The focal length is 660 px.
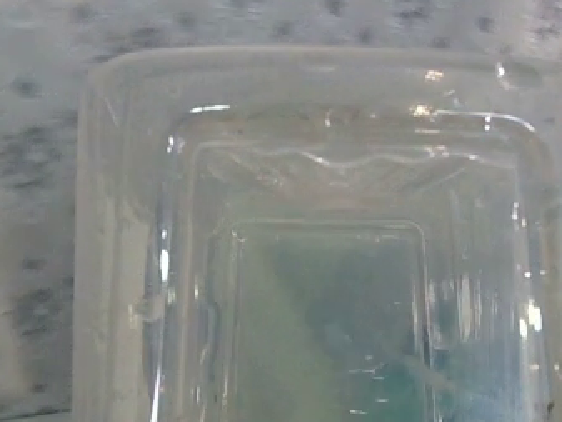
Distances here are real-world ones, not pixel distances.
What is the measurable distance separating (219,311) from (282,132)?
0.063 ft

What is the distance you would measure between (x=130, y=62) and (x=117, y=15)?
32.3 cm

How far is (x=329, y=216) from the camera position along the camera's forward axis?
0.066 metres

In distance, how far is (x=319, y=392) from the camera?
62 mm

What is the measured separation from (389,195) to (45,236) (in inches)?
16.18

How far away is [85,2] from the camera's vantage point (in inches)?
14.26

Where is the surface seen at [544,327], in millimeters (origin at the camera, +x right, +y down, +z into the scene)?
(26, 12, 63)

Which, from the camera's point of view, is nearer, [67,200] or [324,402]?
[324,402]

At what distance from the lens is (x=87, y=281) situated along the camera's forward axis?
0.068 metres

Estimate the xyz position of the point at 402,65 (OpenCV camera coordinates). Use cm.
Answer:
(1.3, -1.5, 7.0)

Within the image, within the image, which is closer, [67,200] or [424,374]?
[424,374]

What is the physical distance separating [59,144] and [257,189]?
0.365 meters

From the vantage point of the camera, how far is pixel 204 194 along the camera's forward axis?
0.067 meters

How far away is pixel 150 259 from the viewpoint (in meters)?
0.067

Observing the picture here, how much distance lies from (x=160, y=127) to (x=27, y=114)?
0.350 m

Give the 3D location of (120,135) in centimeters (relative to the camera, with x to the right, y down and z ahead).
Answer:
(-1.6, -0.8, 6.9)

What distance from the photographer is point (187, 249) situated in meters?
0.067

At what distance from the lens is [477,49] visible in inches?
18.08

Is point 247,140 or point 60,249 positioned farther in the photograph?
point 60,249

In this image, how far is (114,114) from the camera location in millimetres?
69
